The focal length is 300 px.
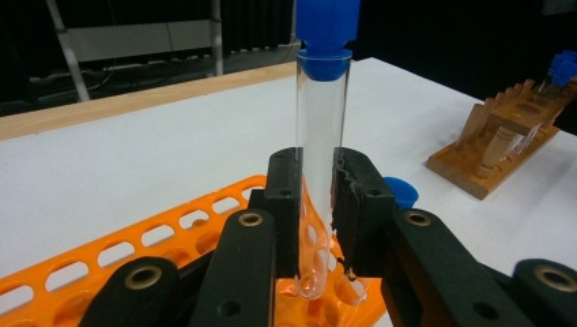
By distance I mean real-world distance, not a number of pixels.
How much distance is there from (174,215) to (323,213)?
0.415ft

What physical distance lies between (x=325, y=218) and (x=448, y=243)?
0.034m

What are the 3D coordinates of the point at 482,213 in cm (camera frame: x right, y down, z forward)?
(18.8, 4.8, 28.6)

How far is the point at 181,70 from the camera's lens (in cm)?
203.2

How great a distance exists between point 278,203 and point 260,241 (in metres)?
0.015

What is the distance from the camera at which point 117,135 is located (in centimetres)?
32.6

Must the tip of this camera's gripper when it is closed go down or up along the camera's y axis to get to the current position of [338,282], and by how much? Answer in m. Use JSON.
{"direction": "down", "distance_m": 0.055}

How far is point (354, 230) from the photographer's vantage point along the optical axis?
78 mm

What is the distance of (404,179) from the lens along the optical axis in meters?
0.316

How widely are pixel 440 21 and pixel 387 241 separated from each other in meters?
1.087

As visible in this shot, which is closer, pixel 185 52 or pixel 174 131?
pixel 174 131

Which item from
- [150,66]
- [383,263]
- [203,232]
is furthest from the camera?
[150,66]

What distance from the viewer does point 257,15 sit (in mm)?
2342

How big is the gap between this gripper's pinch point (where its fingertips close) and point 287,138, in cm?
24.6

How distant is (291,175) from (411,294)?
0.043m

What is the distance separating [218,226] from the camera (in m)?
0.181

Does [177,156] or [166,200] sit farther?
[177,156]

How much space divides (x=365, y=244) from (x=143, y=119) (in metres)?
0.351

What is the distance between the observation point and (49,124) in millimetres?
361

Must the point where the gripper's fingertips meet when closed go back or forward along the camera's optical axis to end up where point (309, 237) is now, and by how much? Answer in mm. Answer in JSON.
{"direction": "back", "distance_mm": 24}

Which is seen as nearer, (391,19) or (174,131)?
(174,131)

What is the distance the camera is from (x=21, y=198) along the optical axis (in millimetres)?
243

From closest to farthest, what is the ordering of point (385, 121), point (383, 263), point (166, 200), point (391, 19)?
1. point (383, 263)
2. point (166, 200)
3. point (385, 121)
4. point (391, 19)

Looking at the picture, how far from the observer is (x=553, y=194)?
1.051 feet

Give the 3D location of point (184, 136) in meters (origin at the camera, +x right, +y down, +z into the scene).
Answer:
(-0.119, -0.031, 0.338)

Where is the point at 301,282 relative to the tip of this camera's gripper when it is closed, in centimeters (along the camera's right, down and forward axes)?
(-0.5, 3.2, -1.6)

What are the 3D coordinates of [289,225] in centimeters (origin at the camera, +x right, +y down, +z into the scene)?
(0.0, 1.6, 7.9)
